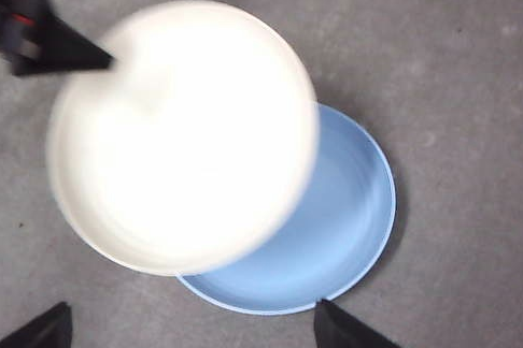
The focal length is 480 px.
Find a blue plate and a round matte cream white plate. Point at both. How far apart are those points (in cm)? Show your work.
Blue plate: at (333, 238), depth ≈ 39.5 cm
Round matte cream white plate: at (182, 147), depth ≈ 36.4 cm
Gap across the image ≈ 14.1 cm
Depth gap = 39.5 − 36.4 = 3.1 cm
Total distance = √(gap across the image² + depth gap²) = √(14.1² + 3.1²) = 14.4 cm
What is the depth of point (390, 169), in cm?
38.6
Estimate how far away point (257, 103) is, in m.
0.349
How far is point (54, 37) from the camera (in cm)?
33.8
